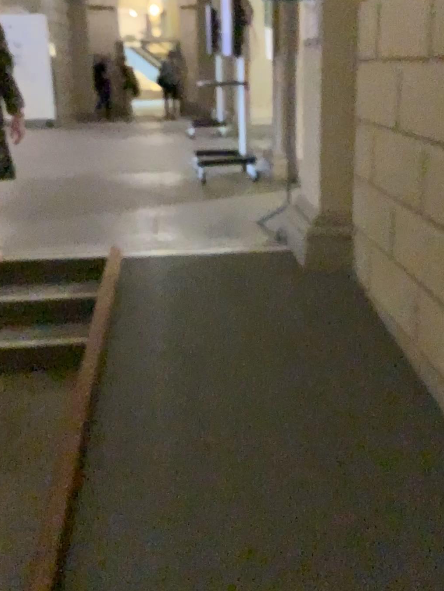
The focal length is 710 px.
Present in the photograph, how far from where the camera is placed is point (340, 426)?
247 centimetres

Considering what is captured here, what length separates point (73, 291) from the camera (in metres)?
3.81

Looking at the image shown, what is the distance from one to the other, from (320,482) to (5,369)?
6.55 ft

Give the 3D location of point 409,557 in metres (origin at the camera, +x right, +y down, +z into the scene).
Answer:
(0.50, 0.69, 1.91)

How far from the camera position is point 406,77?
8.83 feet

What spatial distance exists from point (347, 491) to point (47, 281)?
2.43 m

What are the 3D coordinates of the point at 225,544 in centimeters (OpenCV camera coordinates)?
(1, 67, 198)

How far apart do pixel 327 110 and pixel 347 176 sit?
14.3 inches

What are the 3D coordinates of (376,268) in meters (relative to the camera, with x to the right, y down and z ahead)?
(0.72, -0.13, 3.27)

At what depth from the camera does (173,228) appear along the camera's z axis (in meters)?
4.57

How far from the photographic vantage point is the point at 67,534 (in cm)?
202

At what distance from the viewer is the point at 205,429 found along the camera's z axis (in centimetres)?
247

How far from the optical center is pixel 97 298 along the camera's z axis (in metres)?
3.45

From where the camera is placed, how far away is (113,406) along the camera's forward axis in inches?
103

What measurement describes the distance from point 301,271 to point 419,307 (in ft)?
3.72

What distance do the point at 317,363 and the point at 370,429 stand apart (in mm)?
494

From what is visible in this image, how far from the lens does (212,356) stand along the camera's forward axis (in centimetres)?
295
